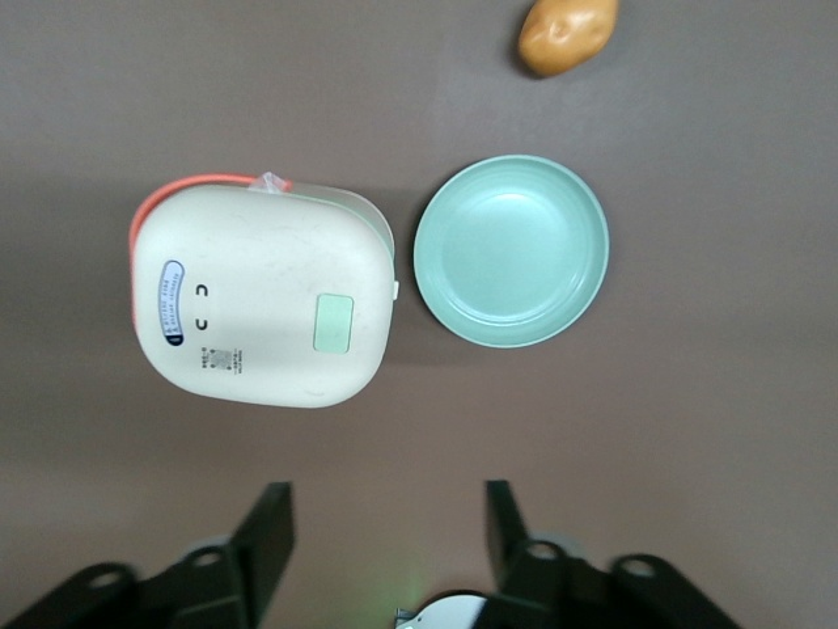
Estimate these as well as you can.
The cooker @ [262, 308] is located twenty-four centimetres from the end effector's fingertips.
